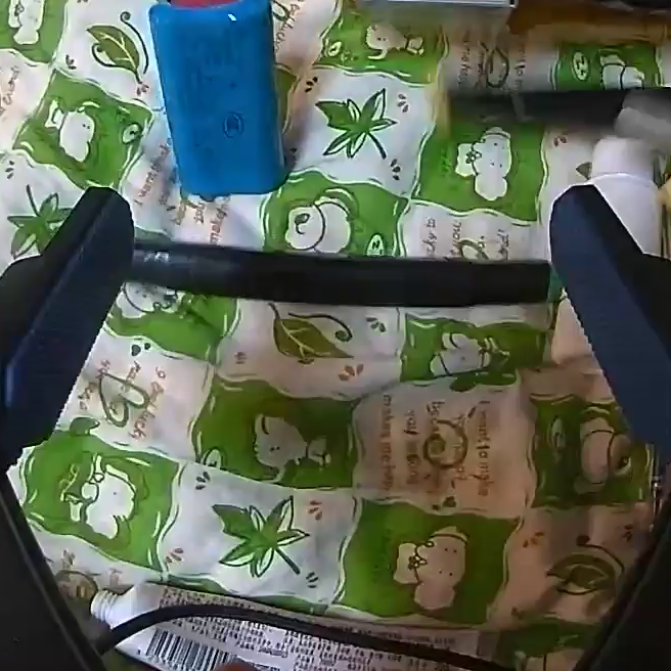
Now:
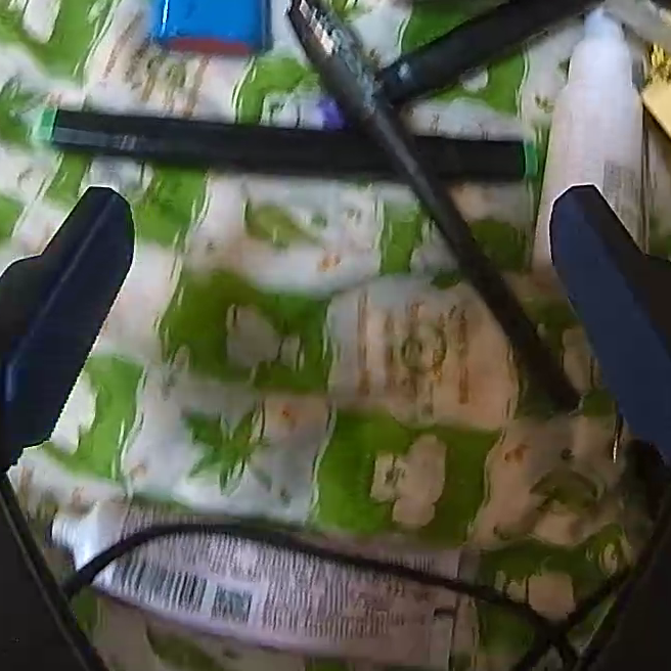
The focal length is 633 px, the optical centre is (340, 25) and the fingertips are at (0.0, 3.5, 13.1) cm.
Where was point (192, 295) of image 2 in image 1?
[223, 402]
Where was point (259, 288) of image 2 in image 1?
[287, 394]
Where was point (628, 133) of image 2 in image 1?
[648, 233]
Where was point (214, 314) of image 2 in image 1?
[244, 420]
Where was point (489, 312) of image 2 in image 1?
[508, 411]
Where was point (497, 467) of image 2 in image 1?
[516, 553]
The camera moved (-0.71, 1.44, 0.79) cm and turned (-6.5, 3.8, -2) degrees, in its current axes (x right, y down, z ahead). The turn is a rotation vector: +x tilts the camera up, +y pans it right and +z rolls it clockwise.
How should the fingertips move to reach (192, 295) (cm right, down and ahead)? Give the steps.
Match in image 1: (223, 402)
Lens distortion: too large to triangulate
Depth ≈ 14.2 cm
Right of the camera ≈ -3.6 cm
Down from the camera ≈ 6.6 cm
From the fingertips = (right, down, depth) − fingertips = (-3.6, 6.6, 14.2) − (0.0, 3.5, 13.1) = (-3.6, 3.1, 1.1) cm
Would closing now pinch that exact spot? no
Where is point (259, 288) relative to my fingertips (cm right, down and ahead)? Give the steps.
Match in image 1: (287, 394)
Lens distortion: too large to triangulate
Depth ≈ 14.8 cm
Right of the camera ≈ -2.0 cm
Down from the camera ≈ 6.6 cm
From the fingertips = (right, down, depth) − fingertips = (-2.0, 6.6, 14.8) − (0.0, 3.5, 13.1) = (-2.0, 3.1, 1.7) cm
Would closing now pinch that exact spot? no
